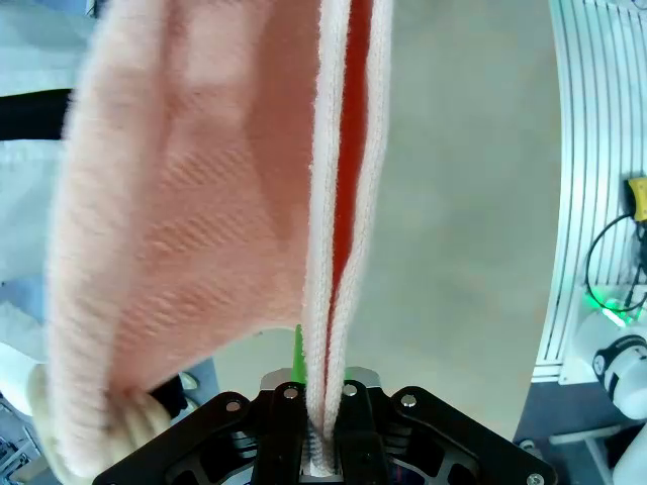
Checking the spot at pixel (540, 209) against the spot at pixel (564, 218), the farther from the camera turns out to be the spot at pixel (564, 218).
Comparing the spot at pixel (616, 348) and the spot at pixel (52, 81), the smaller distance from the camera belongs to the spot at pixel (52, 81).
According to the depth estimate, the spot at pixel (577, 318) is 63.5 centimeters from the camera.
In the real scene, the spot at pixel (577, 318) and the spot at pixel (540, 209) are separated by 33.8 centimeters, point to point.
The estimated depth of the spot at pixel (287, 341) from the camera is 62.4 centimeters.
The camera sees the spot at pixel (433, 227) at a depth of 52.1 centimeters.
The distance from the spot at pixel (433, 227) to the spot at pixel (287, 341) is 31.1 centimeters.
